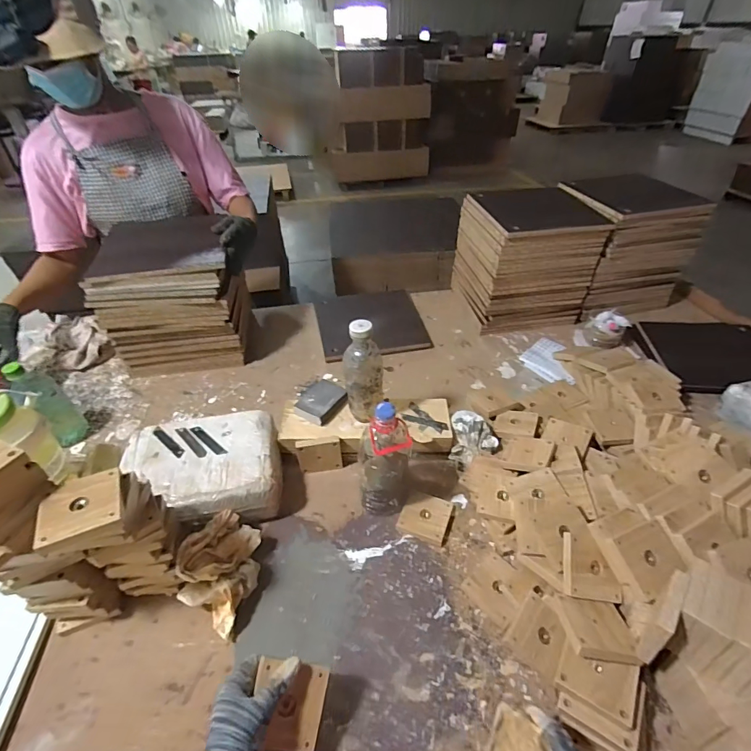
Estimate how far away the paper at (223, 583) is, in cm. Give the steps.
Opposite edges: (225, 510), (225, 640)
Physical size ≈ 20.2 cm
Size in pixels = 640 − 510 = 130 px
Focal length ≈ 410 px
Distance from the camera = focal length × physical size / size in pixels = 410 × 20.2 / 130 = 63.7 cm
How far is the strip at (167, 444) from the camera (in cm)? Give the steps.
Opposite edges: (154, 428), (182, 455)
Physical size ≈ 7.2 cm
Size in pixels = √((182 − 154)² + (455 − 428)²) = 39 px
Distance from the camera = focal length × physical size / size in pixels = 410 × 7.2 / 39 = 75.7 cm
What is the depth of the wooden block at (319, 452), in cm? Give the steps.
Opposite edges: (295, 456), (341, 450)
Physical size ≈ 9.1 cm
Size in pixels = √((341 − 295)² + (456 − 450)²) = 46 px
Distance from the camera = focal length × physical size / size in pixels = 410 × 9.1 / 46 = 81.1 cm
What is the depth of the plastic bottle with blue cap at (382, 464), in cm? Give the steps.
Opposite edges: (389, 401), (377, 515)
Physical size ≈ 19.4 cm
Size in pixels = √((389 − 377)² + (515 − 401)²) = 115 px
Distance from the camera = focal length × physical size / size in pixels = 410 × 19.4 / 115 = 69.2 cm
